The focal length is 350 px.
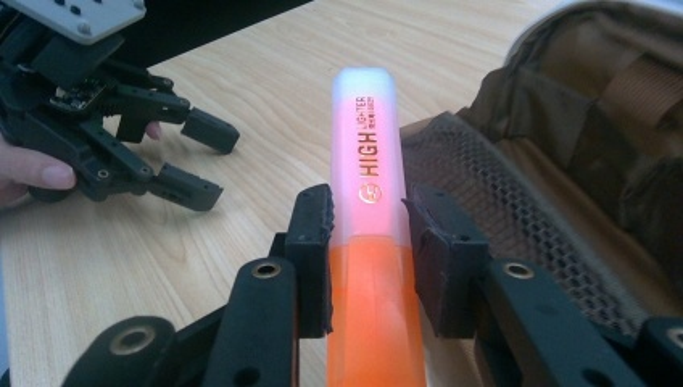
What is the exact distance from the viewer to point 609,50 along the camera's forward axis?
152 mm

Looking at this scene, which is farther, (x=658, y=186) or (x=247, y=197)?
(x=247, y=197)

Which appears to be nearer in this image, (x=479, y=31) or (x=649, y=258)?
(x=649, y=258)

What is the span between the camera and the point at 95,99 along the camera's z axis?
0.714 feet

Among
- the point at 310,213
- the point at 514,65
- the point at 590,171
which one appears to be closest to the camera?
the point at 310,213

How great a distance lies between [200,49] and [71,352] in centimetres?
37.0

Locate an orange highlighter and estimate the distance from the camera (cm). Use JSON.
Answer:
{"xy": [368, 170], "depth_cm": 10.8}

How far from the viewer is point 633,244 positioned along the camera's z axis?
16.9cm

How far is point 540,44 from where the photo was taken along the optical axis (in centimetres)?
18.5

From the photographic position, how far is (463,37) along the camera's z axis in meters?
0.378

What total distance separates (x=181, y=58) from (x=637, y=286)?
1.566 feet

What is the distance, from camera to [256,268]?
70 millimetres

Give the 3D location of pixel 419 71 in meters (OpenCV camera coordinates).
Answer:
(0.077, -0.118, 0.341)

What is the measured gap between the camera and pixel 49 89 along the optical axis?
7.94 inches

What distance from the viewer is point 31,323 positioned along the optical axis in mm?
203

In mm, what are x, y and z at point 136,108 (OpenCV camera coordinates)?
(-145, -59, 246)

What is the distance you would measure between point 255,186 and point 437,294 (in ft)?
0.662
